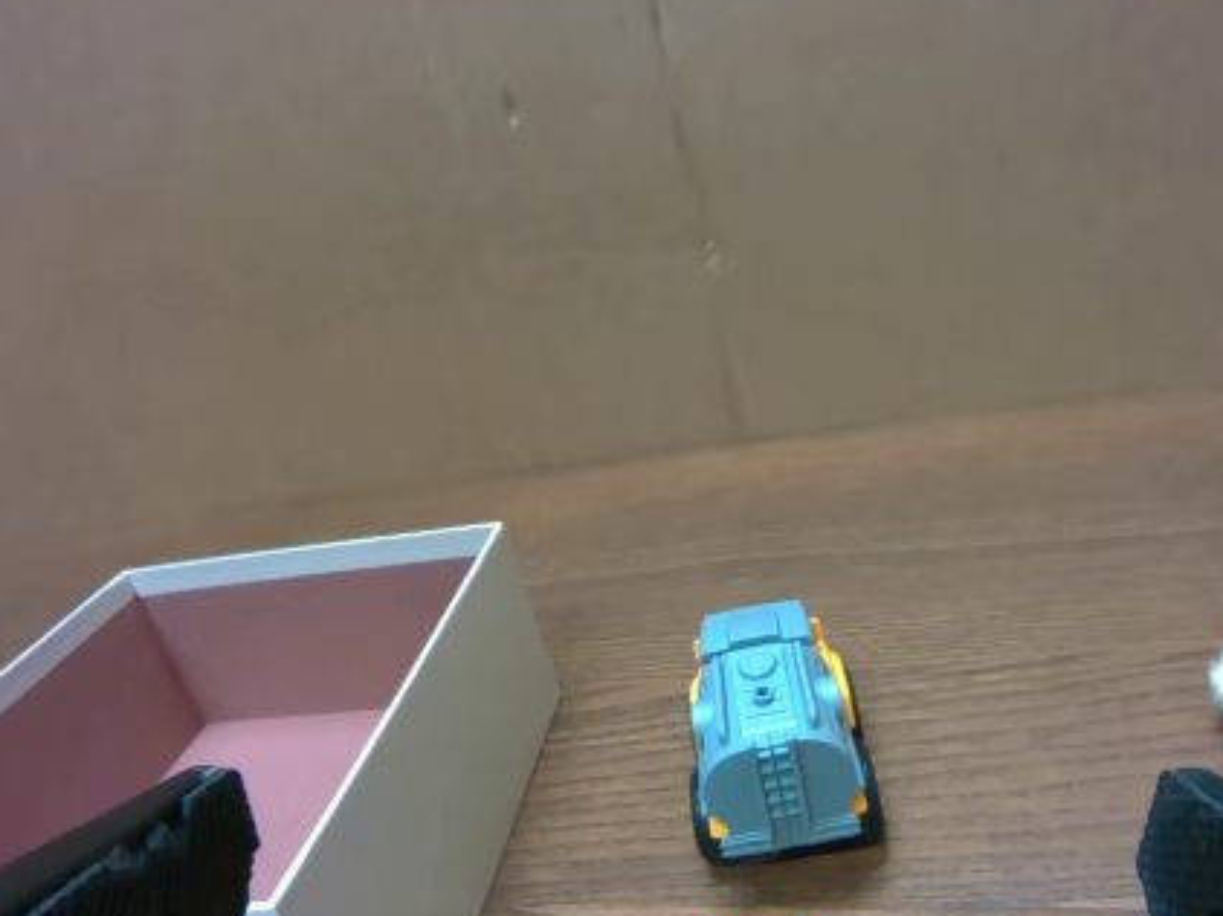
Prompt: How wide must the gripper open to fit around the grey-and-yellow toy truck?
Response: I'd say 2.1 inches.

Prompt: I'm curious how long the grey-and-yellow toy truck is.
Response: Roughly 3.3 inches at its longest.

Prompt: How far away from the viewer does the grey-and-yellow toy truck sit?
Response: Somewhere near 11.3 inches.

